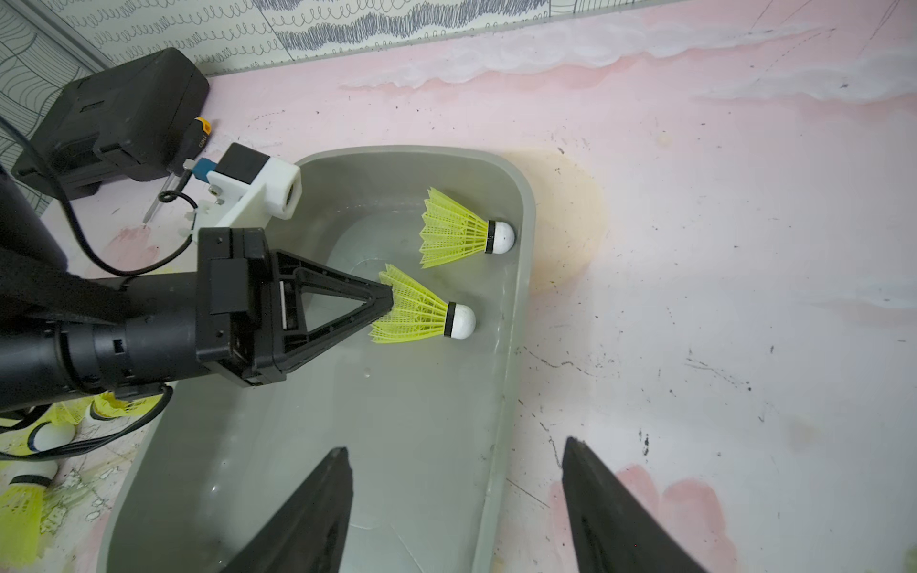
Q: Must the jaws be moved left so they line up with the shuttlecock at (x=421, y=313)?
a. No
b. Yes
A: b
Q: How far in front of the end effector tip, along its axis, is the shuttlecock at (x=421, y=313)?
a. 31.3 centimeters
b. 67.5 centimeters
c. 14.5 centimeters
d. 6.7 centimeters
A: c
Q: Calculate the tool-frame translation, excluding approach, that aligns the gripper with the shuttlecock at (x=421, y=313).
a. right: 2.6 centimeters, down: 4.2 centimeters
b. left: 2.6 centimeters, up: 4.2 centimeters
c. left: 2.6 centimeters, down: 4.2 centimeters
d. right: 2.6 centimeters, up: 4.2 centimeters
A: c
